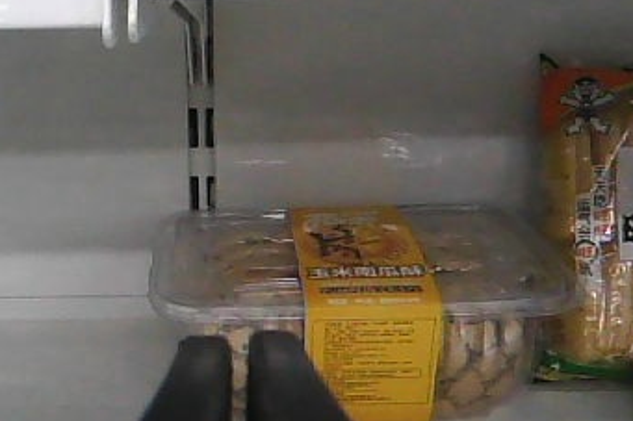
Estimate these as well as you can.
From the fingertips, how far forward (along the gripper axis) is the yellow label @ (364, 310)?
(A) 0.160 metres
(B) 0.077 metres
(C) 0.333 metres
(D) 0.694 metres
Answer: (C) 0.333 metres
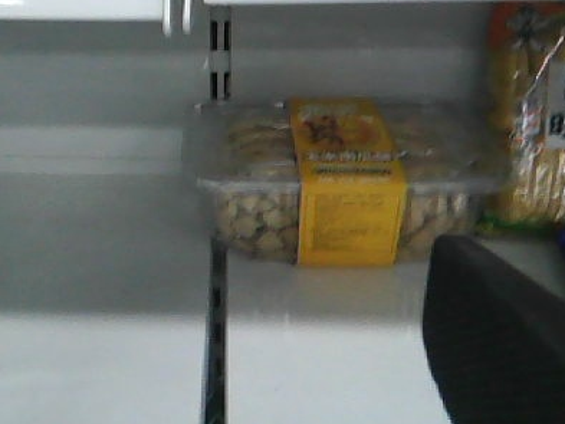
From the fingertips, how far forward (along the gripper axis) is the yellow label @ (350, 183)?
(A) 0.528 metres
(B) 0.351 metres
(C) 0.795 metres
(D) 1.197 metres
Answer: (B) 0.351 metres
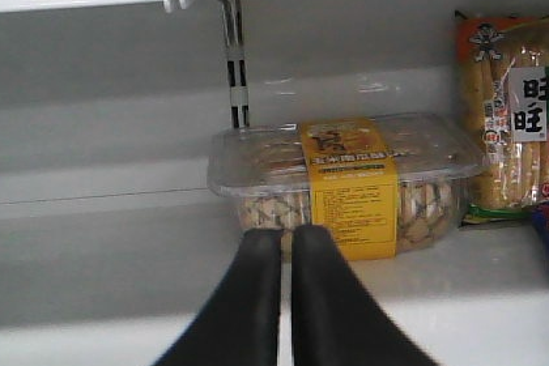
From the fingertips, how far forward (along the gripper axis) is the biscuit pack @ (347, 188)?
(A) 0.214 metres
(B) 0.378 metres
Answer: (B) 0.378 metres
